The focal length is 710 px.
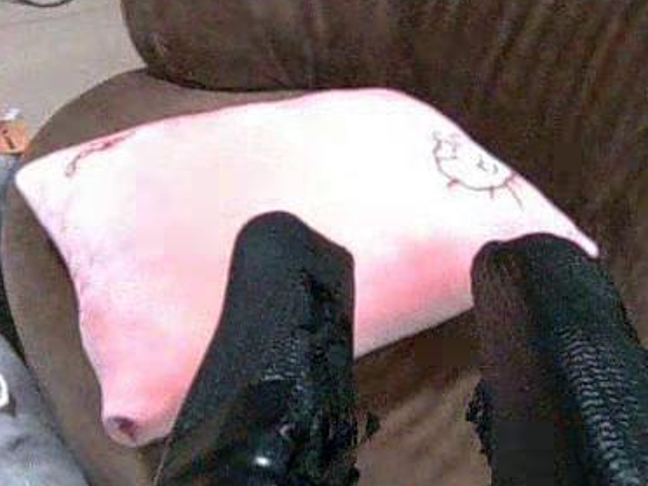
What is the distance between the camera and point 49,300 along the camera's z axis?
0.60 m

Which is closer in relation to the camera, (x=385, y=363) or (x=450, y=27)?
(x=385, y=363)

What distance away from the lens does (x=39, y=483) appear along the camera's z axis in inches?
20.54

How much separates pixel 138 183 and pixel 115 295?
0.09 meters

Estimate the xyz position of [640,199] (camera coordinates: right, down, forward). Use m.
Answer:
(0.290, -0.040, 0.629)

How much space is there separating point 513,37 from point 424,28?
0.348 ft

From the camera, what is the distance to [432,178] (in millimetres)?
523

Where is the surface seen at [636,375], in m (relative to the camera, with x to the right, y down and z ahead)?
(0.029, 0.012, 0.066)

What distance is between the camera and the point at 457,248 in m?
0.50

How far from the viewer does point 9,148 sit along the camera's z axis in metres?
0.77

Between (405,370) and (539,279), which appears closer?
(539,279)

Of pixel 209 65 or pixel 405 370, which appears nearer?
pixel 405 370

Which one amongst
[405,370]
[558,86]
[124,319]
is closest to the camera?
[124,319]

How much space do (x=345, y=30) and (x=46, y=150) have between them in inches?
13.96

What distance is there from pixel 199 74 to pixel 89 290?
411mm

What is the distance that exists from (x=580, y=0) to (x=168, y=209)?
0.45m

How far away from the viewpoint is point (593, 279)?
8.2 cm

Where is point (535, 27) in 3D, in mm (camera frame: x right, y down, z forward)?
(216, -220, 694)

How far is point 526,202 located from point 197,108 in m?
0.41

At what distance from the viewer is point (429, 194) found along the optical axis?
51.4 centimetres

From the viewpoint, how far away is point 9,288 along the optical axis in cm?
63.1

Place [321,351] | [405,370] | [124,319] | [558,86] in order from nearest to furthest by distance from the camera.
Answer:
[321,351] < [124,319] < [405,370] < [558,86]

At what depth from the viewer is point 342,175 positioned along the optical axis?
1.687 ft
